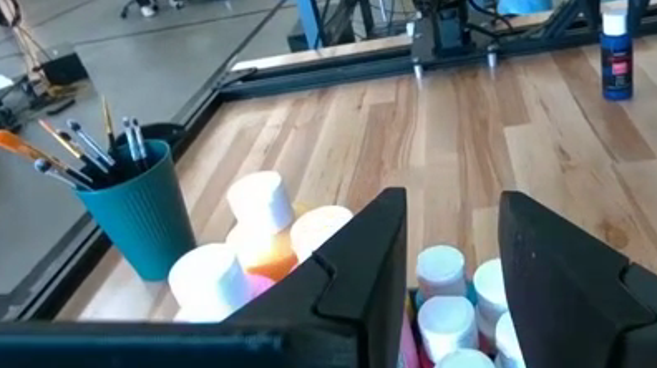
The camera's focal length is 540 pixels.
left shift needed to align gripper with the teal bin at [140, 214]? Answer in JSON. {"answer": true}
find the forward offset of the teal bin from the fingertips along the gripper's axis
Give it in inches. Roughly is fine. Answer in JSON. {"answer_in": 11}
